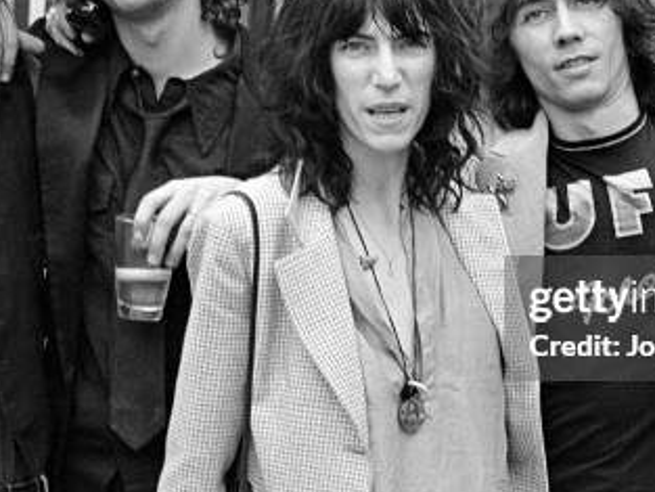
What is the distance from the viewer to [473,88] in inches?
118

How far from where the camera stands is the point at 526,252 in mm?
3076

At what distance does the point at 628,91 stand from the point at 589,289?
42cm

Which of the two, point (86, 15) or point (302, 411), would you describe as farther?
point (86, 15)

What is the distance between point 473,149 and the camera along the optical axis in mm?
3015

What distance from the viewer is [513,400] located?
2.93 meters

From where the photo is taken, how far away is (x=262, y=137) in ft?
10.5

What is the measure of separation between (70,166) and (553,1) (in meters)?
0.96

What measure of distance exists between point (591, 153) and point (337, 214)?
0.58 meters

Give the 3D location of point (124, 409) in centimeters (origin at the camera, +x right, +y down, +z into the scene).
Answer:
(-36, 29, 309)

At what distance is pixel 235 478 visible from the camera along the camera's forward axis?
2.86 meters

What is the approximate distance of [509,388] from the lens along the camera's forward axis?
293 cm

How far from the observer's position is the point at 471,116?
9.93 feet

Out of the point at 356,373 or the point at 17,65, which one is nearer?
the point at 356,373

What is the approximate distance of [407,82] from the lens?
113 inches

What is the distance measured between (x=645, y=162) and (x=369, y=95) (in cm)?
63

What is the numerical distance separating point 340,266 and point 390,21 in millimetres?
428

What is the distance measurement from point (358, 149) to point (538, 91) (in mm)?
487

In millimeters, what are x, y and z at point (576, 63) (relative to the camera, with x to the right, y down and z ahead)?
(465, -340, 3152)

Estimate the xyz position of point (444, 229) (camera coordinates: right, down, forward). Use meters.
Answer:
(0.20, -0.03, 2.97)
